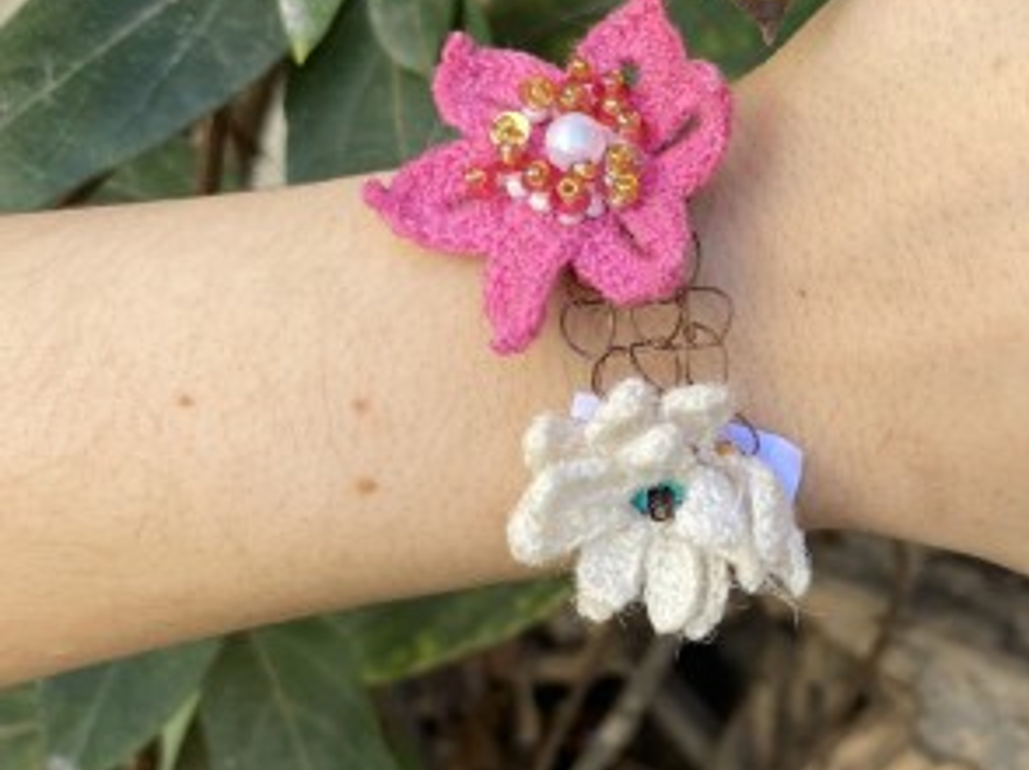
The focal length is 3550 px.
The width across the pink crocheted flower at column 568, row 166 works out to 42 mm.
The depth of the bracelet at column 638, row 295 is 436 mm.
